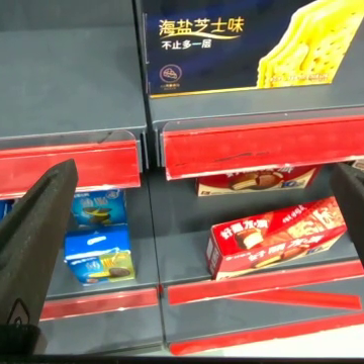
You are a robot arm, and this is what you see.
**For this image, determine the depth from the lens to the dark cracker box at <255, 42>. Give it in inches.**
8.7 in

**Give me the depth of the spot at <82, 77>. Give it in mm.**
251 mm

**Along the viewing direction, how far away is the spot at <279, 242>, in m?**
0.489 m

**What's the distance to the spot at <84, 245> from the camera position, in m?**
0.452 m

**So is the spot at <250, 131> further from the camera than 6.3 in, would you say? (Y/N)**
Y

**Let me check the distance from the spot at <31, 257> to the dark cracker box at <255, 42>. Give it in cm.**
19.7 cm

